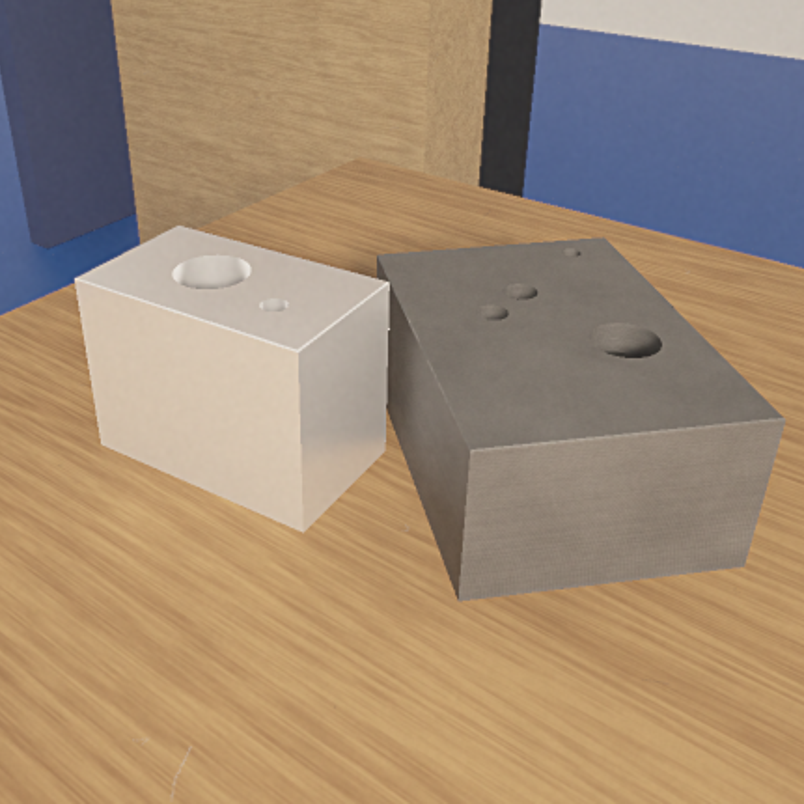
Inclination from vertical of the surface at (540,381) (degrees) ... 90
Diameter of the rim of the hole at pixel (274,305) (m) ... 0.01
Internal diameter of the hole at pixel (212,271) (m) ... 0.03
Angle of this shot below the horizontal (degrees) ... 33
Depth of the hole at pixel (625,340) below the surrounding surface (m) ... 0.01
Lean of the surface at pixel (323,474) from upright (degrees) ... 0
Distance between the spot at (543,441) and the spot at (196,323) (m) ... 0.12
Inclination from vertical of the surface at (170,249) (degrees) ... 90
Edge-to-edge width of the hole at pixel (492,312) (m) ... 0.01
